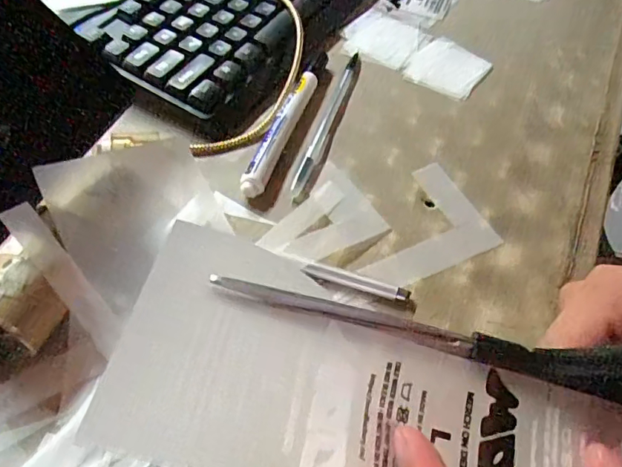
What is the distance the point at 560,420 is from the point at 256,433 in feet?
0.317

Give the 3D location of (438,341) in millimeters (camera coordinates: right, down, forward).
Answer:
(40, 33, 154)

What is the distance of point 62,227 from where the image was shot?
0.785 ft

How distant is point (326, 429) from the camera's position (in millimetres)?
138

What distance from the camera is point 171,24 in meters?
0.369

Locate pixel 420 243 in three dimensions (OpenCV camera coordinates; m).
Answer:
(0.064, 0.006, 0.293)

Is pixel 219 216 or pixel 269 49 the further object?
pixel 269 49

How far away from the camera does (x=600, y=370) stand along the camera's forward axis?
0.500ft

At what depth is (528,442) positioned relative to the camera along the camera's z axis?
15.2cm

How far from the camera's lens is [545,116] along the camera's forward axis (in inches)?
14.16

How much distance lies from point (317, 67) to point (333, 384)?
0.290 metres

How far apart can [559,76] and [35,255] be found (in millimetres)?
381

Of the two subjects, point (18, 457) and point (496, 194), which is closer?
point (18, 457)

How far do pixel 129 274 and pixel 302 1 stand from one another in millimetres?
267

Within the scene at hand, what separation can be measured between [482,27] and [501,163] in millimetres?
157

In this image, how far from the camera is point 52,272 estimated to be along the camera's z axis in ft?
0.758

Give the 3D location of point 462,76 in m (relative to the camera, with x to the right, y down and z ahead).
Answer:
(0.117, -0.121, 0.385)

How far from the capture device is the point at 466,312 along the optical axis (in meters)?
0.268

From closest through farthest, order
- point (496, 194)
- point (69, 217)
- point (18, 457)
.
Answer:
point (18, 457) < point (69, 217) < point (496, 194)

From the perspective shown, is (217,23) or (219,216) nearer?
(219,216)

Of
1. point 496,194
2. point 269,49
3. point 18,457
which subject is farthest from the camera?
point 269,49

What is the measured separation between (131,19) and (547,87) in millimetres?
315

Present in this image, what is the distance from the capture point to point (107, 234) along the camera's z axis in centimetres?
25.0
